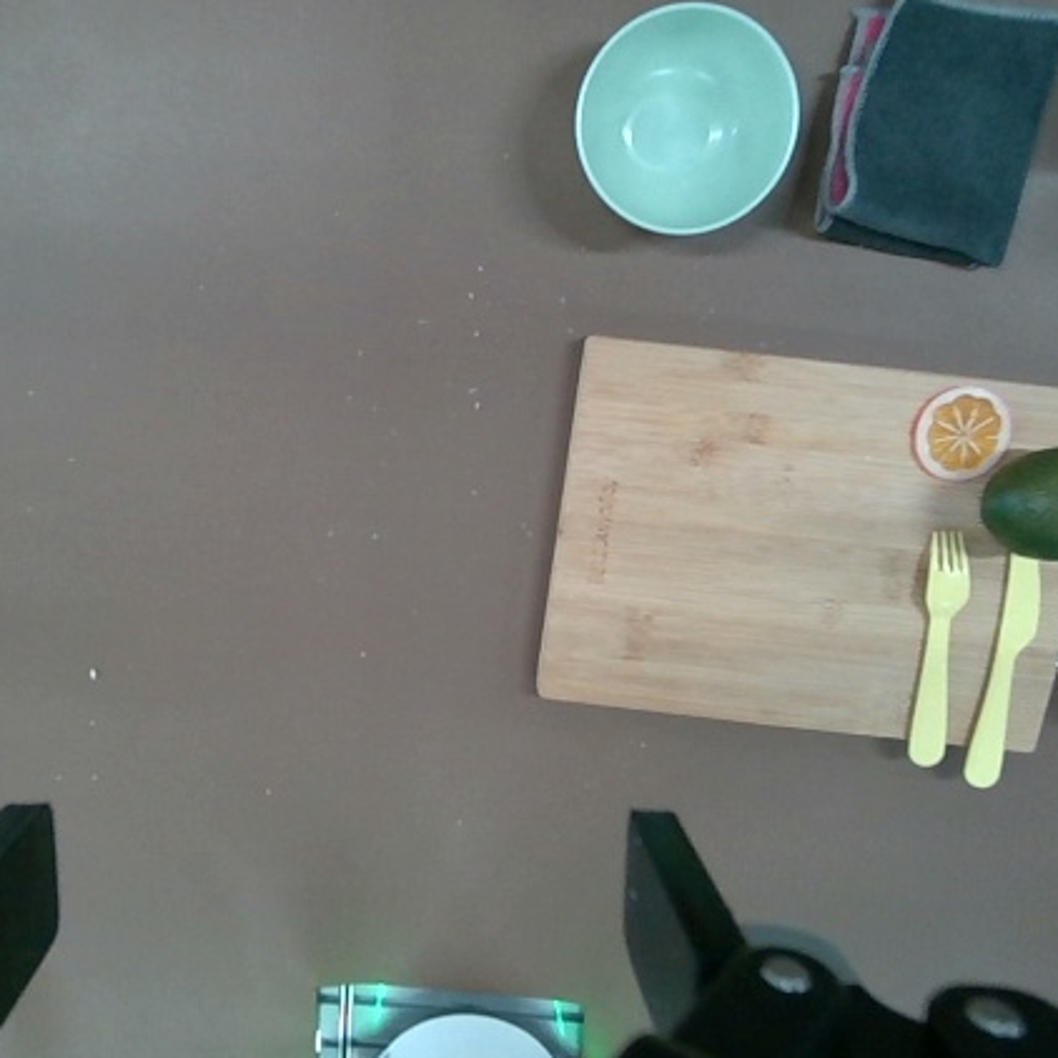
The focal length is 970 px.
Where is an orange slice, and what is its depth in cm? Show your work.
Location: (963, 427)
Edges: (913, 433), (1009, 433)
Span in the image = 1009 − 913 = 96 px
Physical span ≈ 5.7 cm
Distance = focal length × physical span ÷ span in the image = 970 × 5.7 ÷ 96 = 57.6 cm
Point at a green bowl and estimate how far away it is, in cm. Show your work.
Location: (690, 94)
Edges: (688, 3), (688, 234)
Span in the image = 234 − 3 = 231 px
Physical span ≈ 12.1 cm
Distance = focal length × physical span ÷ span in the image = 970 × 12.1 ÷ 231 = 50.8 cm
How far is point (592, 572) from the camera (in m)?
0.62
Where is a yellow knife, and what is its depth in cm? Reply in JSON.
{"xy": [1019, 615], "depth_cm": 60.6}
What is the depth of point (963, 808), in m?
0.66
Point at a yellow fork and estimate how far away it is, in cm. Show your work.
Location: (946, 562)
Edges: (927, 766), (954, 532)
Span in the image = √((954 − 927)² + (766 − 532)²) = 236 px
Physical span ≈ 15.6 cm
Distance = focal length × physical span ÷ span in the image = 970 × 15.6 ÷ 236 = 64.1 cm
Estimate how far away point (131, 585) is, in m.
0.66
